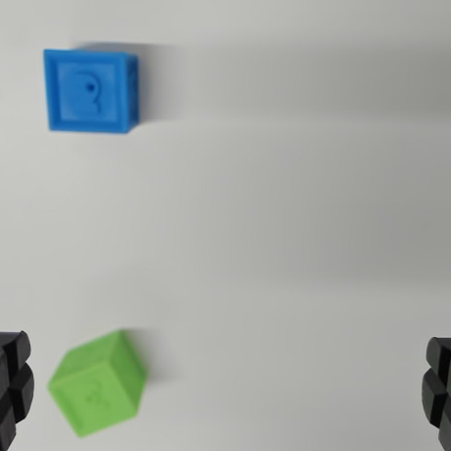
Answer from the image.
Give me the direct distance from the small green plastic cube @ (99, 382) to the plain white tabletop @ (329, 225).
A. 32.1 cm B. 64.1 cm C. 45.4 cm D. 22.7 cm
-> D.
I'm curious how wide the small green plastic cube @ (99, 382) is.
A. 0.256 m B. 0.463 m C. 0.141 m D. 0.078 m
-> D.
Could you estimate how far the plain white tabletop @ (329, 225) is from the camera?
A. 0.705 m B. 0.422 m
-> B.
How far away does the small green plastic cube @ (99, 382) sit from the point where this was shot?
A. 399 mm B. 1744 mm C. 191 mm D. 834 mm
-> A.
